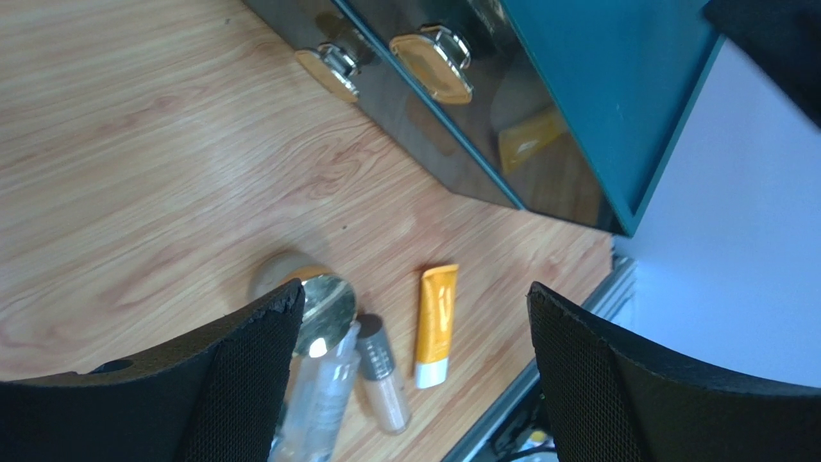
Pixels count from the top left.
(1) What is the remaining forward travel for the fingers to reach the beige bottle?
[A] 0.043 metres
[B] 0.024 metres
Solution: [A] 0.043 metres
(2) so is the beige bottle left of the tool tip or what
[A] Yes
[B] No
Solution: [A] Yes
